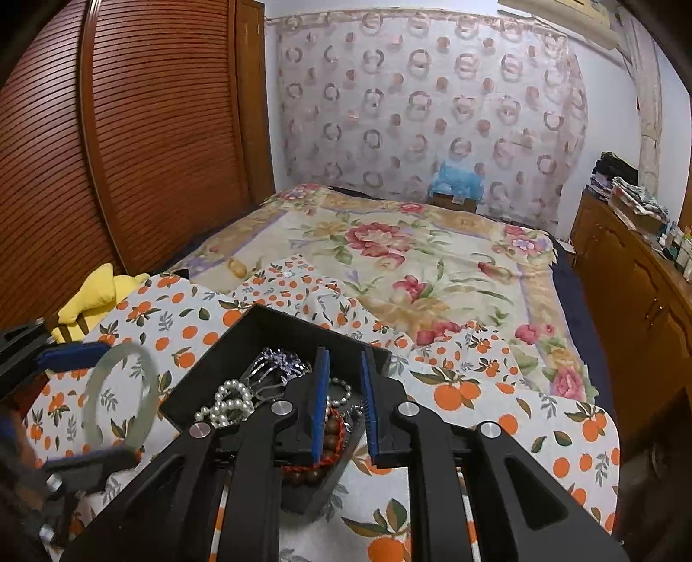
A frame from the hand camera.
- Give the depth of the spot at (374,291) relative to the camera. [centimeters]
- 75.8cm
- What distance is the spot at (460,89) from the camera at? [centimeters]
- 127.1cm
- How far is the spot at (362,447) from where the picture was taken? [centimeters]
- 18.3cm
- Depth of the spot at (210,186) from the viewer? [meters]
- 0.996m
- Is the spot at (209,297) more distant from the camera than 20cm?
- yes
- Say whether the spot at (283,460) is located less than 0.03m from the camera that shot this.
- no
